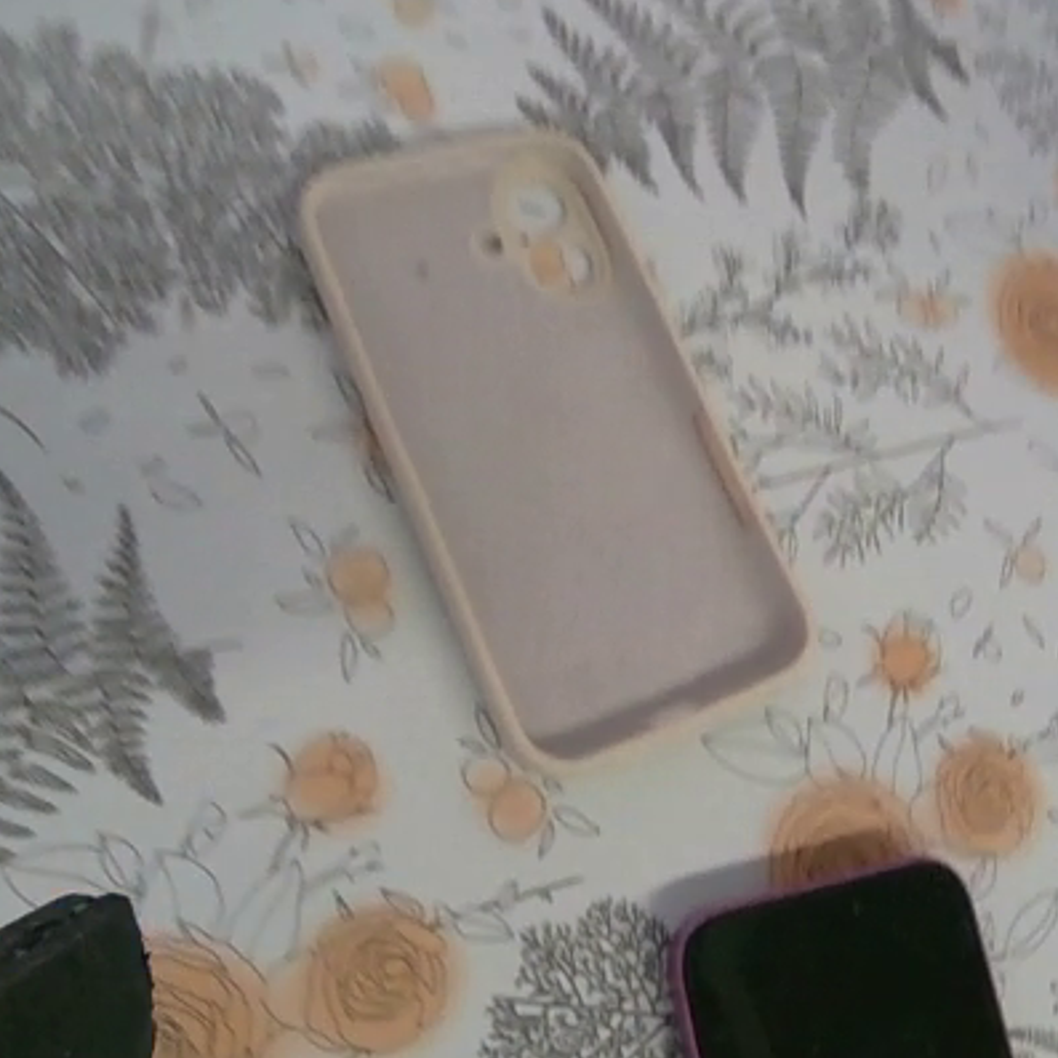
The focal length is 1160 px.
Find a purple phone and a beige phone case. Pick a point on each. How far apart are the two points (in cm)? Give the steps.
Purple phone: at (832, 974), depth ≈ 24.3 cm
Beige phone case: at (603, 558), depth ≈ 26.6 cm
Offset in the image plane ≈ 10.1 cm
Depth offset = 26.6 − 24.3 = 2.3 cm
Distance = √(offset in the image plane² + depth offset²) = √(10.1² + 2.3²) = 10.4 cm
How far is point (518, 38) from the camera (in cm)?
31.1
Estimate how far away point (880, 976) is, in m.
0.246
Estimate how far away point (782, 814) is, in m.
0.262
